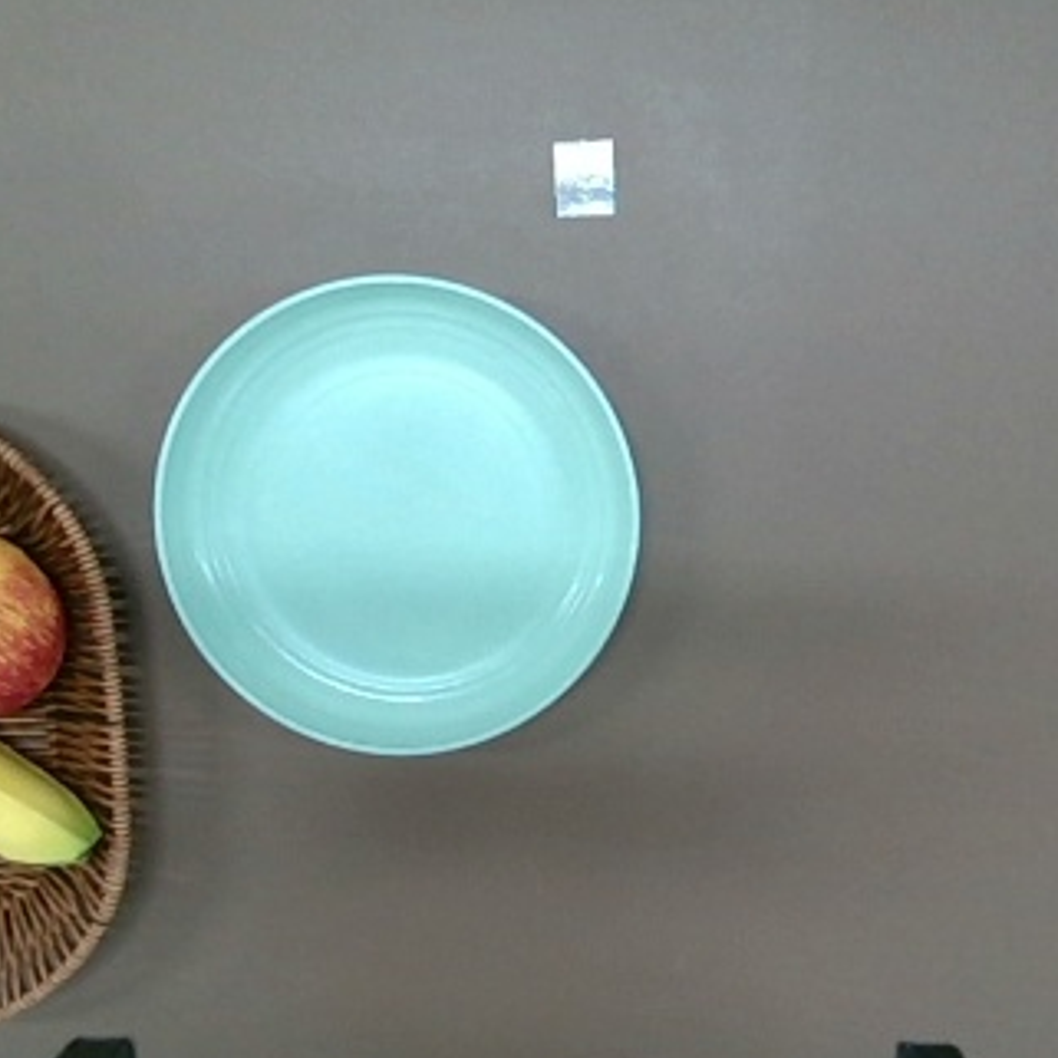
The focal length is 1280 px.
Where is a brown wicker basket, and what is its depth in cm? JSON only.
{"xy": [70, 904], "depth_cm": 54.9}
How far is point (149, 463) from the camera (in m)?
0.540
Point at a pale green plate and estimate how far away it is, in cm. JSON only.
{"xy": [393, 512], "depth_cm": 53.9}
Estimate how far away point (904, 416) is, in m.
0.544
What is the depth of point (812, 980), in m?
0.591
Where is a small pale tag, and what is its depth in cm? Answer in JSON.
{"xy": [581, 179], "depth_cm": 52.3}
